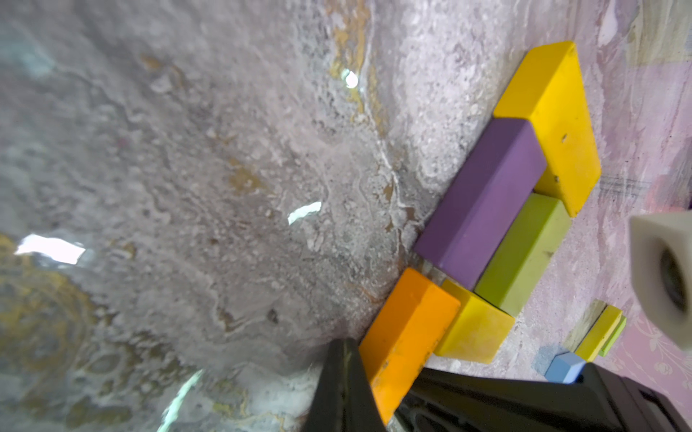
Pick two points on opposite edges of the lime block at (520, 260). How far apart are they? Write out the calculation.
Real span ~ 6.0 cm
Edges: (494, 305), (557, 198)
Apparent span = sqrt((557 - 494)**2 + (305 - 198)**2) = 124 px
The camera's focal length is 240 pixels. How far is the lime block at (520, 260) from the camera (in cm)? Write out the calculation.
Depth = focal length * real span / apparent span = 240 * 6.0 / 124 = 11.6 cm
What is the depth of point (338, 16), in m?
0.060
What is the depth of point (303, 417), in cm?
9.9
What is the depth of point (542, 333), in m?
0.230
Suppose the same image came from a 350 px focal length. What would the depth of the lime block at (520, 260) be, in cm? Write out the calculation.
Depth = focal length * real span / apparent span = 350 * 6.0 / 124 = 16.9 cm
